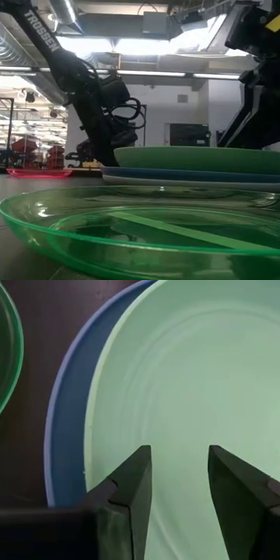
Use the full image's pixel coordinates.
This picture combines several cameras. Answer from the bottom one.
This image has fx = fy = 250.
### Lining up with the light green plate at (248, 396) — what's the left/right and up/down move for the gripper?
0.059 m right; 0.006 m up

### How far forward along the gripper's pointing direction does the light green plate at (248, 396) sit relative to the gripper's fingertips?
0.087 m

